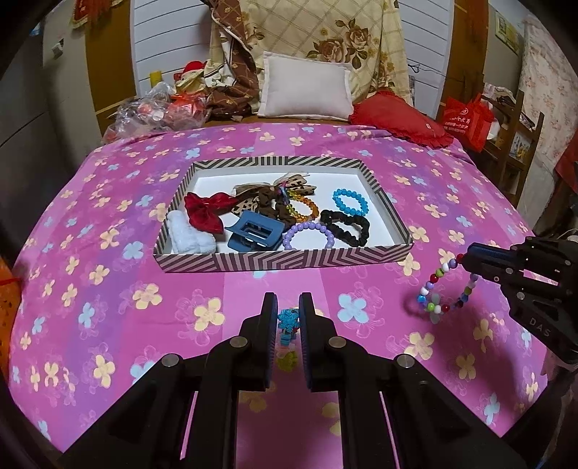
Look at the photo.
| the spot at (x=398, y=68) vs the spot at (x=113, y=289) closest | the spot at (x=113, y=289) |
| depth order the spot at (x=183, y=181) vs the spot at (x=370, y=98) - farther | the spot at (x=370, y=98) |
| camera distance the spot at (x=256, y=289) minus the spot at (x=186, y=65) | -487 millimeters |
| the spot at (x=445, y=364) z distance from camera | 181 millimeters |
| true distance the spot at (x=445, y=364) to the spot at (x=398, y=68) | 1160 millimeters |
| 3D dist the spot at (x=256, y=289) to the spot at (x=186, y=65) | 1138 millimeters |
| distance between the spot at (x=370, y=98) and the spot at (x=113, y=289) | 1068 millimeters |
